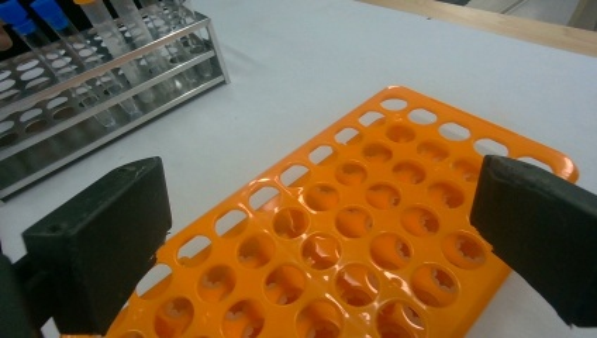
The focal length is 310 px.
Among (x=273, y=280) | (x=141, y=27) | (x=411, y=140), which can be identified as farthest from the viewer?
(x=141, y=27)

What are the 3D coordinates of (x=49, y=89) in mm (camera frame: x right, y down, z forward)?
(-199, -65, 244)

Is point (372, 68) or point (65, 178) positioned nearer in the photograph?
point (65, 178)

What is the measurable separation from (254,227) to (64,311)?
102 mm

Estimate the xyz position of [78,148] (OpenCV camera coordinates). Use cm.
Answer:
(-20.4, -2.0, 28.2)

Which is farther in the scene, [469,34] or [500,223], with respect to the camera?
[469,34]

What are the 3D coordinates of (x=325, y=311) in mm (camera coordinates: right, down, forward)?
(12, 59, 128)

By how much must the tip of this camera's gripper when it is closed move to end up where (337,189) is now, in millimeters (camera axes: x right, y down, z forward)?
(12, 2, 53)

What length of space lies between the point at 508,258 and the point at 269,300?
0.092m

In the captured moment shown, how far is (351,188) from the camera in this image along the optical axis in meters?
0.165

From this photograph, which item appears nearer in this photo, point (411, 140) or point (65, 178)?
point (411, 140)

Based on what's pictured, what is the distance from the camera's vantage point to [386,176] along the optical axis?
6.59 inches

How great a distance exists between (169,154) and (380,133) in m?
0.190

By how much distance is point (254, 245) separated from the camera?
5.99 inches

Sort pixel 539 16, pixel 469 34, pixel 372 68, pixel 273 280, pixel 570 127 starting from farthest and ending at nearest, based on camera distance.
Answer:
1. pixel 539 16
2. pixel 469 34
3. pixel 372 68
4. pixel 570 127
5. pixel 273 280

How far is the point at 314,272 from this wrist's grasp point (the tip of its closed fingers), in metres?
0.045

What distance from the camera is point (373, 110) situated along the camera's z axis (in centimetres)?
20.8

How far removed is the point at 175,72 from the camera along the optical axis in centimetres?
30.2

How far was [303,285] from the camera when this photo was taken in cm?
13.5

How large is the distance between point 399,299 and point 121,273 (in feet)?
0.339

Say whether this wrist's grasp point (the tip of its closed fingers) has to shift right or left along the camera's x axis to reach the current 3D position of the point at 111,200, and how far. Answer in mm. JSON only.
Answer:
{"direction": "left", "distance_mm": 48}

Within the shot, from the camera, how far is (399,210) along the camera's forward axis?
0.501 ft

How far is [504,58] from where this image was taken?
1.021 ft

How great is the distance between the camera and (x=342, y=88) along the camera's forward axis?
12.32 inches

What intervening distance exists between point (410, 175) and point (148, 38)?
260 millimetres

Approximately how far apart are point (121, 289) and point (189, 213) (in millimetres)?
170

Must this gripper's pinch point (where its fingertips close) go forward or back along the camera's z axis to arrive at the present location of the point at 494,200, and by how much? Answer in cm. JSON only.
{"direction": "back", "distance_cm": 3.7}
